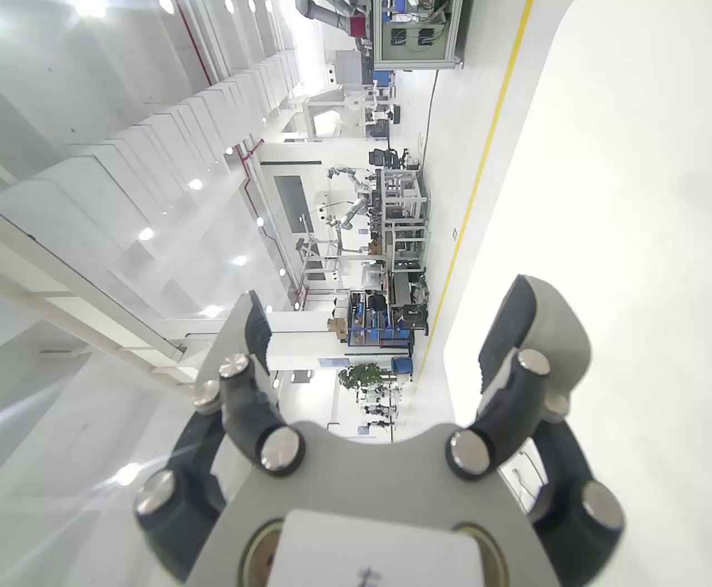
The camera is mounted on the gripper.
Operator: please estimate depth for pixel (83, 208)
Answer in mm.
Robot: Seen from the camera, pixel (83, 208) lies at a depth of 2840 millimeters.
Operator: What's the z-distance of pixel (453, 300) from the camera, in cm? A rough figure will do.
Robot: Relative to the camera, pixel (453, 300) sits at a depth of 305 centimeters.
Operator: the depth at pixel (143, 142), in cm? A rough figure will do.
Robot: Measured from the camera, pixel (143, 142) is 315 centimeters away.
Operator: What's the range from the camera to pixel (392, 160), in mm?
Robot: From the viewpoint of this photo, pixel (392, 160) is 5393 millimeters away.
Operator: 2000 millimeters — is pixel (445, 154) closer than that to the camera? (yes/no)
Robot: No.
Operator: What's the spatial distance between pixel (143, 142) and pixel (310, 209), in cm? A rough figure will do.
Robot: distance from pixel (143, 142) to pixel (310, 209) is roughly 365 centimeters
